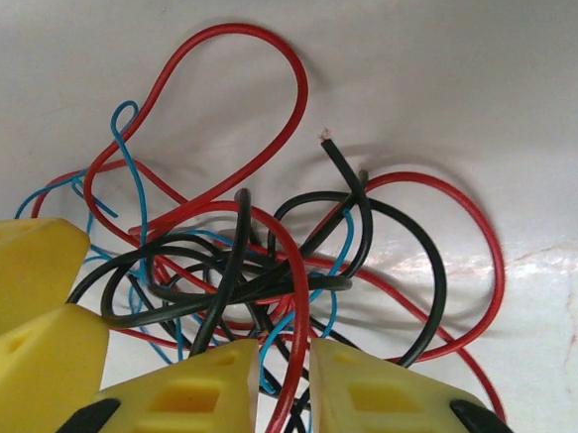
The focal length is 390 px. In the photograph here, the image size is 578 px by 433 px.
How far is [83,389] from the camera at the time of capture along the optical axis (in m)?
0.096

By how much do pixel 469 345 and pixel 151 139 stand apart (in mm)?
151

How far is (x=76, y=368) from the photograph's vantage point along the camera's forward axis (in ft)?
0.311

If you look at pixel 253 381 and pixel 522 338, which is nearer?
pixel 253 381

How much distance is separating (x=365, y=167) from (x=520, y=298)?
0.224 feet

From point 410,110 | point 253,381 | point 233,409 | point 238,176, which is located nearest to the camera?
point 233,409

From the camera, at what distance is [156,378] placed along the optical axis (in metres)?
0.071

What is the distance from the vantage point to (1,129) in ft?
0.658

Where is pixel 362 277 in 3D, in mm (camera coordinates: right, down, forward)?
(28, 24, 150)

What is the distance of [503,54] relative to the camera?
0.105 meters

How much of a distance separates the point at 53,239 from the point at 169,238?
0.047 metres

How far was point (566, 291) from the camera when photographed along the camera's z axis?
0.409 feet

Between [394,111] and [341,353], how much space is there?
0.077 meters

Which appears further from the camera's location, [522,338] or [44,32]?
[44,32]

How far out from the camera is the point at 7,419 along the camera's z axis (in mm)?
80

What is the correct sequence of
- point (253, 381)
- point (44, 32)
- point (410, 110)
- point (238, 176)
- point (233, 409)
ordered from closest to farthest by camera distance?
1. point (233, 409)
2. point (253, 381)
3. point (410, 110)
4. point (238, 176)
5. point (44, 32)

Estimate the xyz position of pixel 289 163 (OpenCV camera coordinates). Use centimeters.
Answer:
(0.0, -1.9, 14.4)

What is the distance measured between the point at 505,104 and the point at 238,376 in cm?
10.1

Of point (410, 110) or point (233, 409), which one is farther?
point (410, 110)

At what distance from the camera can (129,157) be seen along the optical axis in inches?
6.57

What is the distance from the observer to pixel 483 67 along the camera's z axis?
0.356 ft

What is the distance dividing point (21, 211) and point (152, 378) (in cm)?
20.2

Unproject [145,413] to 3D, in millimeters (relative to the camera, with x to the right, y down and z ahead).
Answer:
(-23, 31, 60)
